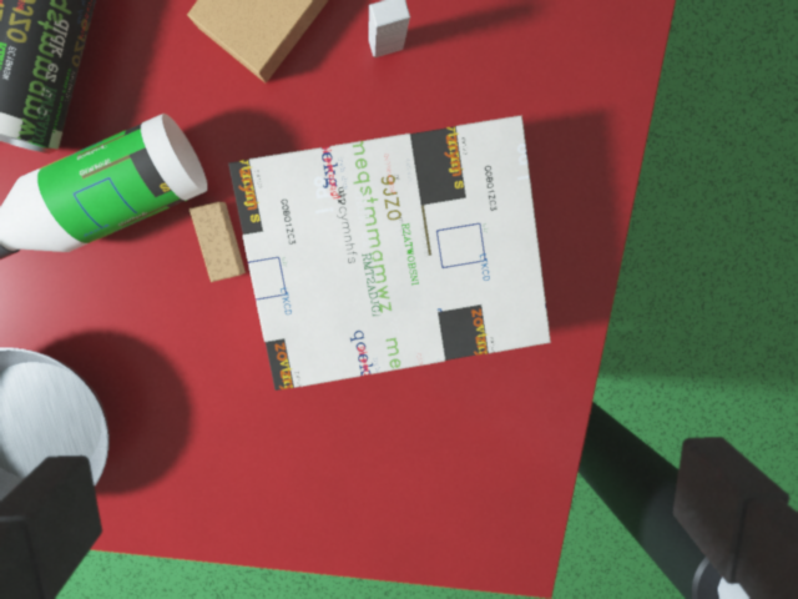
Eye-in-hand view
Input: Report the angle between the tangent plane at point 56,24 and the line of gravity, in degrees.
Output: 42
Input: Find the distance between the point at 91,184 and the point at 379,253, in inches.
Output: 8
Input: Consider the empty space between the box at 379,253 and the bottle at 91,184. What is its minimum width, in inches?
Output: 1
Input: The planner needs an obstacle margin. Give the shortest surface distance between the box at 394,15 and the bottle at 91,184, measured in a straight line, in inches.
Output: 6
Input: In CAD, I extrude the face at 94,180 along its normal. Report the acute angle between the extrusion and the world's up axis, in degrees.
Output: 3
